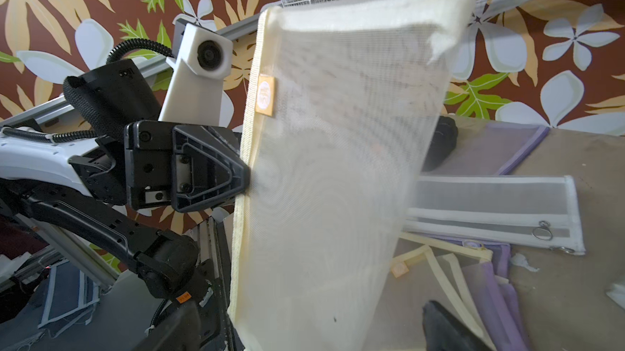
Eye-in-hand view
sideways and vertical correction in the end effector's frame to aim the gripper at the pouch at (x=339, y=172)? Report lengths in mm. Shift 14 mm to the right and 39 mm up.
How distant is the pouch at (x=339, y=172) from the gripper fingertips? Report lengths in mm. It's 59 mm.
